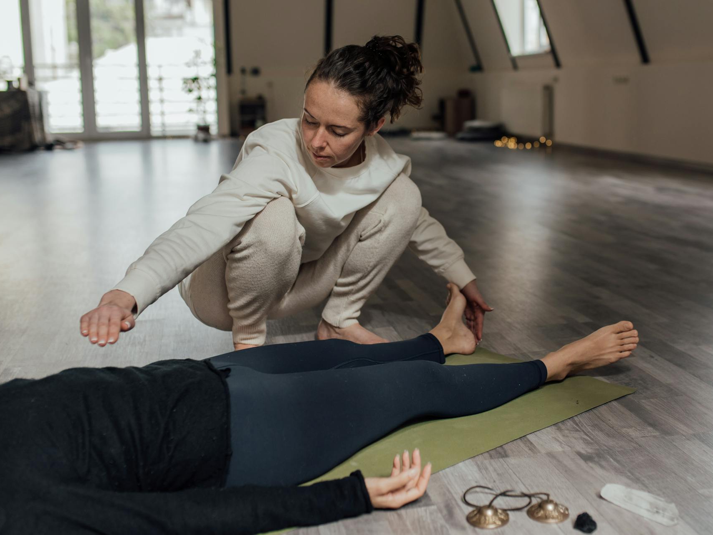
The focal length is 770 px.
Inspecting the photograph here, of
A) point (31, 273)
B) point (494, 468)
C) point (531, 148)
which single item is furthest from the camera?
point (531, 148)

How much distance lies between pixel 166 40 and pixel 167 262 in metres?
9.12

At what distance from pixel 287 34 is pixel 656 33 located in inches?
204

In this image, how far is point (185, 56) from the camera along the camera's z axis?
9.77m

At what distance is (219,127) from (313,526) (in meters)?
9.17

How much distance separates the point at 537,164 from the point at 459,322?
4846 mm

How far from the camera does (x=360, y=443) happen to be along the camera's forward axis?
4.13 ft

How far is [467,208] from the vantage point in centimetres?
421

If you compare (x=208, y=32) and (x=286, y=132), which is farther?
(x=208, y=32)

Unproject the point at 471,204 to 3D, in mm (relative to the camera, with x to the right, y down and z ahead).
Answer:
(647, -354, 4338)

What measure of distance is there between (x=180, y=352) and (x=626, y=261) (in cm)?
179

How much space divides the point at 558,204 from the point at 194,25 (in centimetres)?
682

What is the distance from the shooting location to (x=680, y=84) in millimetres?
5898

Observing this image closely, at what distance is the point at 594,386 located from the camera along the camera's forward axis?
166 centimetres

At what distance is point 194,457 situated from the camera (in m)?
1.07

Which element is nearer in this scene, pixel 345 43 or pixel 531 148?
pixel 531 148

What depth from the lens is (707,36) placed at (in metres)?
5.50

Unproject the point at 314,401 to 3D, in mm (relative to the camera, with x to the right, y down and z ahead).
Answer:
(-64, 204, 1182)

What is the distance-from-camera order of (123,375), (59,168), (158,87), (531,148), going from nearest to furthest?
(123,375), (59,168), (531,148), (158,87)

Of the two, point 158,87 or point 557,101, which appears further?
point 158,87

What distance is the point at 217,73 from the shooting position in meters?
9.77

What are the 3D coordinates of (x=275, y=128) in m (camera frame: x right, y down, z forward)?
(-0.18, -0.31, 1.70)

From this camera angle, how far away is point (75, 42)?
9.35m
